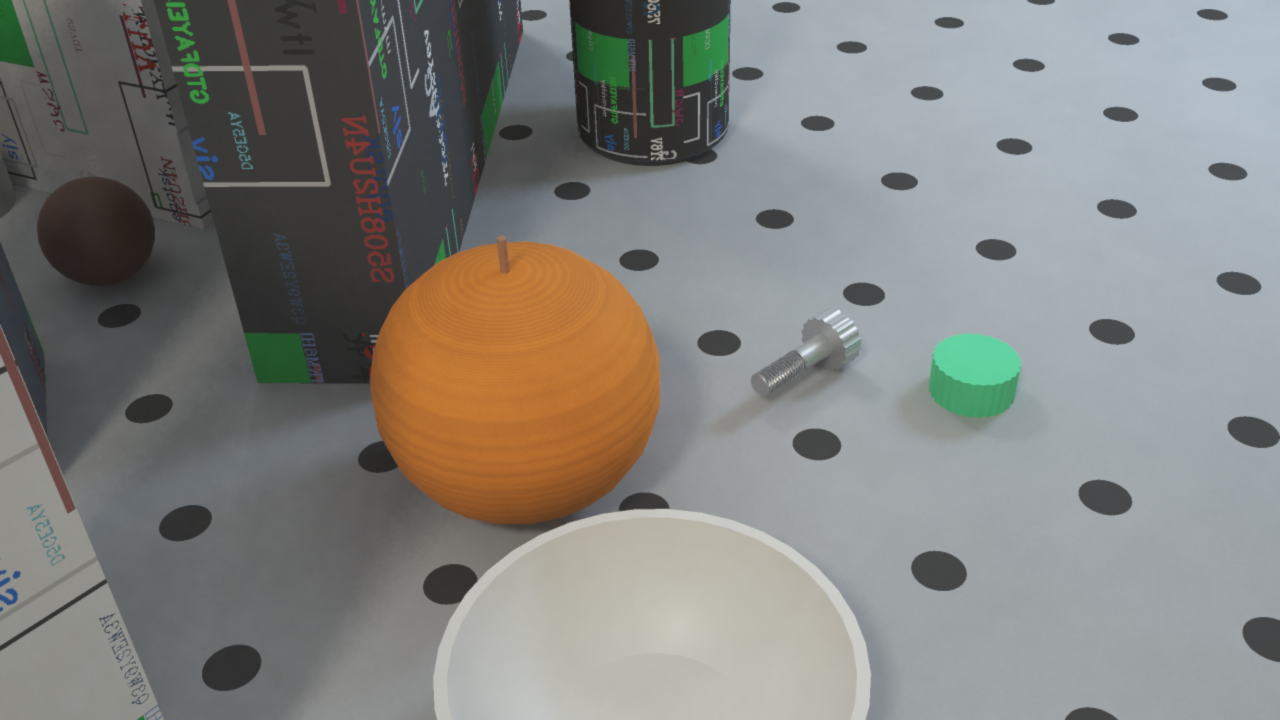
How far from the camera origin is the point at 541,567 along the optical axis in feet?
1.026

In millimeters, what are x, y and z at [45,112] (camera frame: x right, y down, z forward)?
(-235, -98, 496)

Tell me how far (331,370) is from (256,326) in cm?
2.8

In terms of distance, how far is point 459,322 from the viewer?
0.321 metres

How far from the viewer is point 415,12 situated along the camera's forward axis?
40.4 centimetres

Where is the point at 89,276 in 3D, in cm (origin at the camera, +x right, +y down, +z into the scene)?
(-19.7, -3.0, 45.0)

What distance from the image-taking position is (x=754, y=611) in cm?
31.3

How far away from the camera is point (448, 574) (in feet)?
1.140

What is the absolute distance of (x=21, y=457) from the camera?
0.210m

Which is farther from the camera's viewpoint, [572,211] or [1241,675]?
[572,211]

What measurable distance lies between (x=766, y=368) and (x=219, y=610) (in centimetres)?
17.6

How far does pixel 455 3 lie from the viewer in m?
0.469

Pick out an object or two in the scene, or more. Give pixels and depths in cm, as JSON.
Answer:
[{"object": "cap", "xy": [974, 375], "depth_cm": 39.0}, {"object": "bolt", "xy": [819, 348], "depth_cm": 40.5}]

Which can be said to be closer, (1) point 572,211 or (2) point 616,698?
(2) point 616,698

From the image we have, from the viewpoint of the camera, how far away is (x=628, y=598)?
1.055 ft

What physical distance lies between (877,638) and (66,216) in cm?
31.2

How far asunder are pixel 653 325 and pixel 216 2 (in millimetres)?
177
